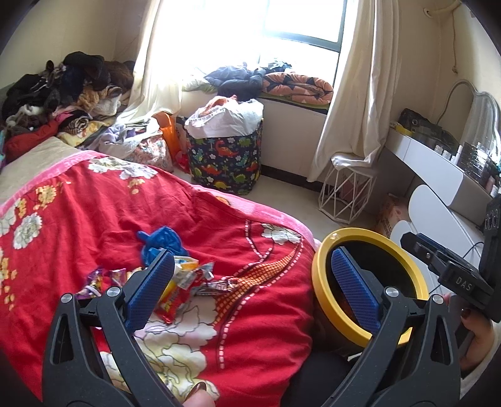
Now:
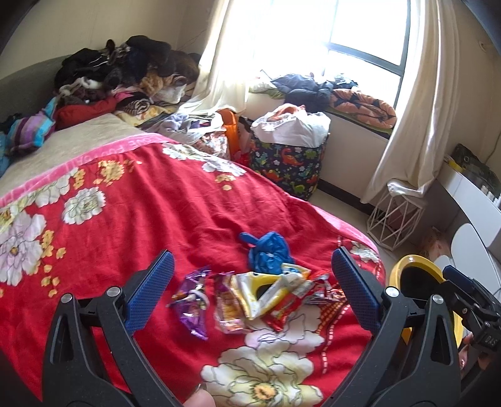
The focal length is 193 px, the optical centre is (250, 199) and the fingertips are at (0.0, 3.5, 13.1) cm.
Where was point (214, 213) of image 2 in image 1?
[120, 217]
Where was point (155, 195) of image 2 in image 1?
[75, 210]
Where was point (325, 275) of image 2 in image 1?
[210, 264]
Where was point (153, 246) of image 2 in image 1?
[71, 254]
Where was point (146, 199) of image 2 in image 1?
[69, 215]
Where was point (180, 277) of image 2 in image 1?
[85, 277]
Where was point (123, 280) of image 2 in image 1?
[51, 287]
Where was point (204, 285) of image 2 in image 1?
[97, 281]
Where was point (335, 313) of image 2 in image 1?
[233, 304]
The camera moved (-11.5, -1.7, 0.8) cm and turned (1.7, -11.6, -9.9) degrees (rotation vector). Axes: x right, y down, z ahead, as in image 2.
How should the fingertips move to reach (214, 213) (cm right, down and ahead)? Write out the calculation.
In image 1: (120, 217)
Lens distortion: too large to triangulate
Depth by eye: about 32.9 cm
Right of the camera: about -6.3 cm
Down from the camera: about 2.4 cm
Offset = (right, down, depth) - fingertips = (-6.3, 2.4, 32.9) - (0.0, 3.5, 13.1) = (-6.3, -1.1, 19.8) cm
If I closed now, would that point be between the fingertips? no
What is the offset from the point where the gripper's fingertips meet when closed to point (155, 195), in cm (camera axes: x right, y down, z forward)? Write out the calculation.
In image 1: (75, 210)
Lens distortion: too large to triangulate
Depth by eye: about 31.7 cm
Right of the camera: about -17.1 cm
Down from the camera: about -0.6 cm
Offset = (right, down, depth) - fingertips = (-17.1, -0.6, 31.7) - (0.0, 3.5, 13.1) = (-17.1, -4.1, 18.6) cm
If I closed now, would that point be between the fingertips? no
